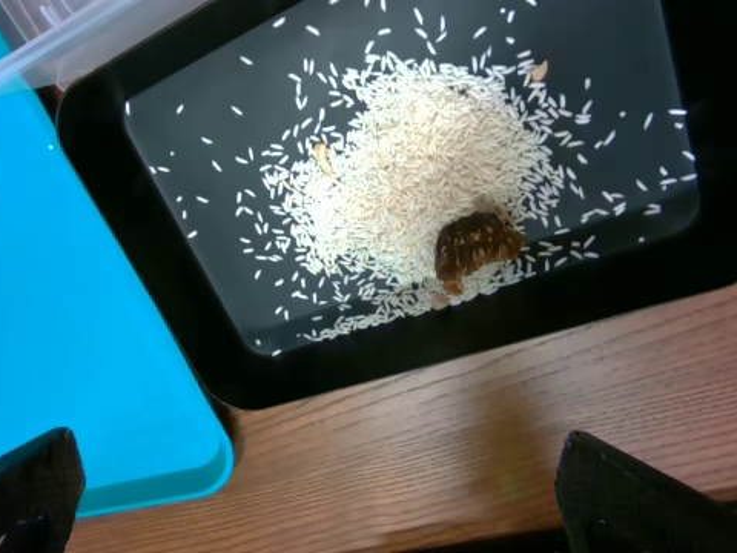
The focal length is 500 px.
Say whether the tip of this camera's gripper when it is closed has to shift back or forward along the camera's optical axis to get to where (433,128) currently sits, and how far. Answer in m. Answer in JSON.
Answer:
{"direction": "forward", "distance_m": 0.142}

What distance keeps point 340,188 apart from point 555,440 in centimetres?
19.5

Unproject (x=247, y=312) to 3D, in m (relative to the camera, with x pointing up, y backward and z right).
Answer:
(-0.021, -0.291, -0.072)

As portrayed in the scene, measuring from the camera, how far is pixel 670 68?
0.220m

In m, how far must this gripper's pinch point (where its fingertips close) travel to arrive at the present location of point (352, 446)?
0.244

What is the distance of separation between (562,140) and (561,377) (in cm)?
13.0

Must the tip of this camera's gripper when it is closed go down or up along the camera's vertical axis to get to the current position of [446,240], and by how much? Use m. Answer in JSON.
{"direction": "up", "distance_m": 0.052}

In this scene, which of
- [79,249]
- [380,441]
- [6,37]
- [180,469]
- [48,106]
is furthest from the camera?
[180,469]

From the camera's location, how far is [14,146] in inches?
10.34

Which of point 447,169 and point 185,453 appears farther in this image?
point 185,453

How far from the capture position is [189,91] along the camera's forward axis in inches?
9.46

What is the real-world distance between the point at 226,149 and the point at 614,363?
0.773 feet

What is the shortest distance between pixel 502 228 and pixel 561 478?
15.4 centimetres

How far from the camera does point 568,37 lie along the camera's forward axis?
21.8cm

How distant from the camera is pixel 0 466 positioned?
2.74 inches

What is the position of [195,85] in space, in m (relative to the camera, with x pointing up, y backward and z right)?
(0.095, -0.239, -0.086)

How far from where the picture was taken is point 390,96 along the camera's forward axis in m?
0.232

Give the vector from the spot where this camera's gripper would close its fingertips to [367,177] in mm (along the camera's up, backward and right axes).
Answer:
(83, -154, 9)

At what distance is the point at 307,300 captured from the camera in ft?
0.929

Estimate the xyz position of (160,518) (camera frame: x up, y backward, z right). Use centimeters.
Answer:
(-19.3, -38.0, -16.5)

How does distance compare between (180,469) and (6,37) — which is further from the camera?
(180,469)

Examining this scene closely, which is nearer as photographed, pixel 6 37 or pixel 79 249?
pixel 6 37

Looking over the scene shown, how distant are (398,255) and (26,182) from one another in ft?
0.720

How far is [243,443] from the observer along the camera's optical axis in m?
0.337

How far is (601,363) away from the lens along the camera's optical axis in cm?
28.2

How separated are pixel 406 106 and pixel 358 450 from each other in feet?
0.709

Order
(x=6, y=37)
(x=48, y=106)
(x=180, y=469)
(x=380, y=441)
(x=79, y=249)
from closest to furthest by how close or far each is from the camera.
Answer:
(x=6, y=37), (x=48, y=106), (x=79, y=249), (x=380, y=441), (x=180, y=469)
